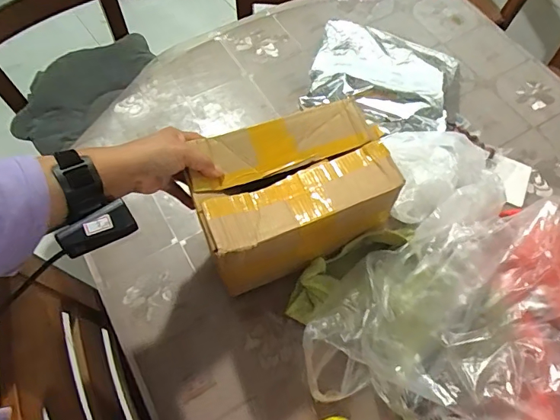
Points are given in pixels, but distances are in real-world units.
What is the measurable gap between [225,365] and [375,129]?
0.349m

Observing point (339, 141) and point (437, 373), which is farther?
point (339, 141)

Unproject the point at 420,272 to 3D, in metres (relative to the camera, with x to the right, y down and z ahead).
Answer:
(0.161, 0.071, 0.504)

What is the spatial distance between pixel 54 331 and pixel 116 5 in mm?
983

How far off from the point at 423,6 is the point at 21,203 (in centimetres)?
84.4

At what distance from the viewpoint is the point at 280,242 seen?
1.606 feet

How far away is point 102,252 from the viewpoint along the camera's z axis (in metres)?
0.636

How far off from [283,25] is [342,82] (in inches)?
9.61

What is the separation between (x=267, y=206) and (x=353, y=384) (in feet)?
0.820

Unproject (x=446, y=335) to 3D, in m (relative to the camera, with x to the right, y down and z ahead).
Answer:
(0.182, 0.136, 0.485)

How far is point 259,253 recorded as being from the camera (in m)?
0.492

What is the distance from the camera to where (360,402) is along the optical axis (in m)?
0.547

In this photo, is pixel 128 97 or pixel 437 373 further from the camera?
pixel 128 97

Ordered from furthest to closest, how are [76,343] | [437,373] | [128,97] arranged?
[128,97], [76,343], [437,373]

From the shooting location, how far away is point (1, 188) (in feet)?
1.288

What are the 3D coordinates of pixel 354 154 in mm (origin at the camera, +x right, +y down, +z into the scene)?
(89, -67, 522)

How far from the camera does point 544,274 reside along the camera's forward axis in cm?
45.0

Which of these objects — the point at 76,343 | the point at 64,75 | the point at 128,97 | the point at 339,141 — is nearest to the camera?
the point at 339,141

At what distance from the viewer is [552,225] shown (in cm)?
45.9

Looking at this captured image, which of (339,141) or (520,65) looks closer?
(339,141)

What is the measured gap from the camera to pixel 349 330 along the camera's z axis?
46.8cm

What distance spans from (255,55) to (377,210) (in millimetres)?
460

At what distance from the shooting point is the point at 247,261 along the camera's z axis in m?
0.495
